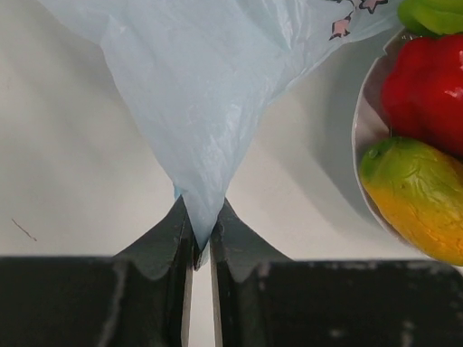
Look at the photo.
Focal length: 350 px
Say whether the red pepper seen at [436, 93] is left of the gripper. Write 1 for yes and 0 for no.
0
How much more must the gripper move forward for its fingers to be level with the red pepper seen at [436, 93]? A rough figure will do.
About 7 centimetres.
